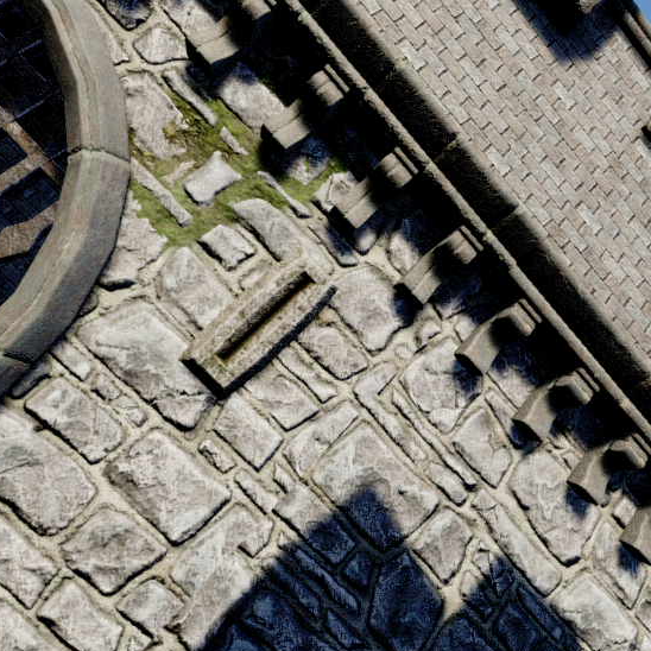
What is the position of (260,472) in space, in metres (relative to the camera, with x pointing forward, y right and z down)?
(3.53, -0.59, 1.34)

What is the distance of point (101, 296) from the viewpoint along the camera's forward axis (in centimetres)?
329

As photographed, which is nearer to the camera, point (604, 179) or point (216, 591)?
point (216, 591)

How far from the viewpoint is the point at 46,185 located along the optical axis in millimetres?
5477

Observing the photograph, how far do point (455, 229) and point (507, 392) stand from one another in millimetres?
1902

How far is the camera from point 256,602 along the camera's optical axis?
3498mm

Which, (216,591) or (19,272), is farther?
(19,272)

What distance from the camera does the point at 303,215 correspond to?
3.75 meters

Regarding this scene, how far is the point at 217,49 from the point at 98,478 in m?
3.95

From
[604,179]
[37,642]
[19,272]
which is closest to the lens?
[37,642]

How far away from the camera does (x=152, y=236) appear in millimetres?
3410

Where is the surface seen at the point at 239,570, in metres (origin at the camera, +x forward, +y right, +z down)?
(3.48, -0.77, 2.19)

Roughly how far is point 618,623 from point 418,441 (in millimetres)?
3263

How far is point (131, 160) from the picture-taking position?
341cm

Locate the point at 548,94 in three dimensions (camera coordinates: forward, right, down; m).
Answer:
(3.94, 2.36, -2.45)

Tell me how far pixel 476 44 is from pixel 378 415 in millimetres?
3889

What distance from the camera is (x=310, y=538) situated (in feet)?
12.0

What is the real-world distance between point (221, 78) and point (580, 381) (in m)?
4.79

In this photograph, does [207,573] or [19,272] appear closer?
[207,573]

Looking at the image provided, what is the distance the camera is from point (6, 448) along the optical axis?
3.08 m

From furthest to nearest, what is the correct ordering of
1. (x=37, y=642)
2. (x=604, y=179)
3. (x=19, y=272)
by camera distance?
(x=19, y=272) > (x=604, y=179) > (x=37, y=642)

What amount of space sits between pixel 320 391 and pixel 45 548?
253cm

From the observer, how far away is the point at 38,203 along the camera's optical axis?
17.9 feet
